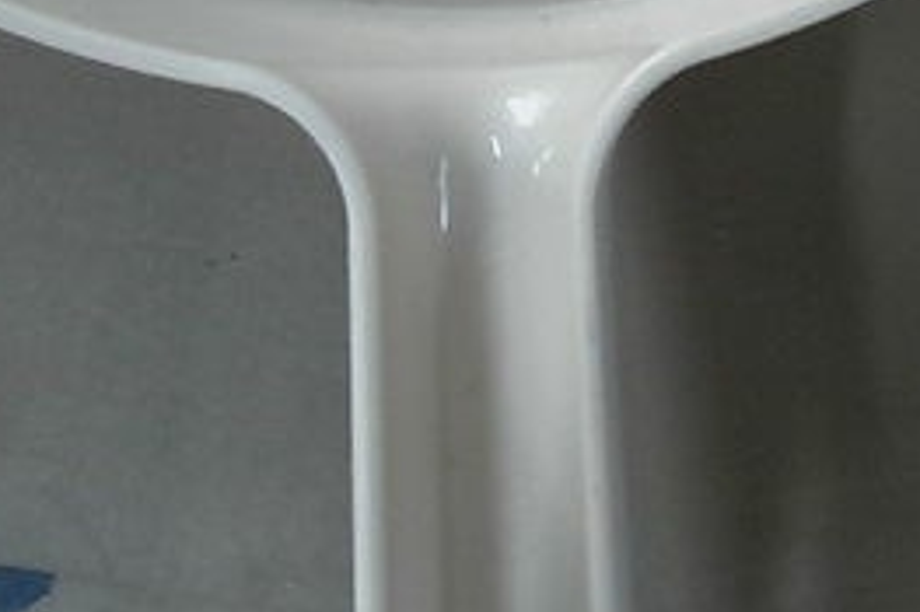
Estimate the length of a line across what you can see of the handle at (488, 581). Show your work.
Actual size: about 3.0 cm
Endpoints: (354, 584), (627, 578)
Apparent size = sqrt((627 - 354)^2 + (584 - 578)^2) = 273 px
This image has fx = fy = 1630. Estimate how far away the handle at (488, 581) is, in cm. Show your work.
Distance from the camera = focal length * actual size / apparent size = 1630 * 3.0 / 273 = 17.9 cm
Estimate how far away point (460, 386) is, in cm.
18.2
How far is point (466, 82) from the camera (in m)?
0.190
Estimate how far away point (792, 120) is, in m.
0.249
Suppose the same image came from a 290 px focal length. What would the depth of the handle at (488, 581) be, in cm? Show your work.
Distance from the camera = focal length * actual size / apparent size = 290 * 3.0 / 273 = 3.2 cm
